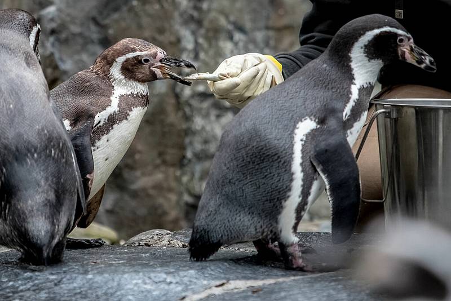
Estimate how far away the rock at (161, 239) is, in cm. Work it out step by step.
Endpoints: (123, 244), (188, 245)
Real span ≈ 13.5 cm
Apparent span = √((188 - 123)² + (245 - 244)²) = 65 px
Focal length ≈ 2770 px
Depth = focal length · real span / apparent span = 2770 · 13.5 / 65 = 575.3 cm
